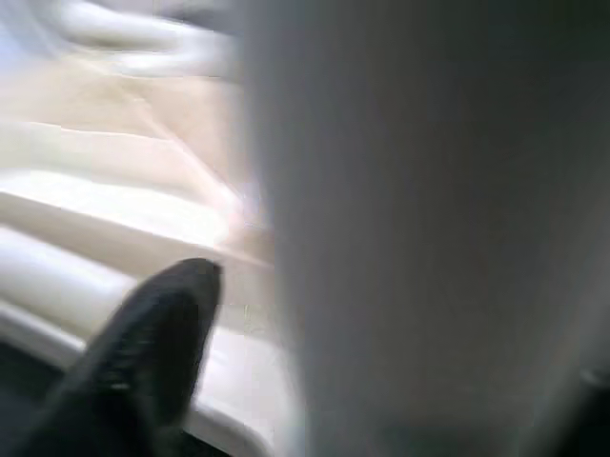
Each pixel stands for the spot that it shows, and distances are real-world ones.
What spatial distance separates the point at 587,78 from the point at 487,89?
0.021 meters

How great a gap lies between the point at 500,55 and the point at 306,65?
2.00 inches

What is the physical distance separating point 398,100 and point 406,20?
0.018 metres

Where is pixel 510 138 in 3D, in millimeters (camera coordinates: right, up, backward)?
(58, 25, -109)

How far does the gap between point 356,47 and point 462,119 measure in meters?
0.034

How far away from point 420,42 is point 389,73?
1.0 cm

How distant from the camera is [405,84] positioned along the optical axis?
95 millimetres

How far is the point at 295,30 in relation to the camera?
0.356ft

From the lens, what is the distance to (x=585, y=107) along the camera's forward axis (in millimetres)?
94

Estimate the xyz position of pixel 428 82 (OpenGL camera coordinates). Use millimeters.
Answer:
(30, 35, -94)

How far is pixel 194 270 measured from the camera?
9.3 cm

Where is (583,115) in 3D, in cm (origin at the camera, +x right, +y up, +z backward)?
(6.9, 2.8, -9.6)

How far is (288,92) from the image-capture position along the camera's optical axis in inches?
5.14

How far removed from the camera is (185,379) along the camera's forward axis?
80mm

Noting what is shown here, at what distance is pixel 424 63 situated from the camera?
0.092m

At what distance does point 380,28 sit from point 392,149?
0.032 metres

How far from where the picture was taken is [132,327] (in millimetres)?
65

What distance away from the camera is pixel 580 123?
0.319 feet
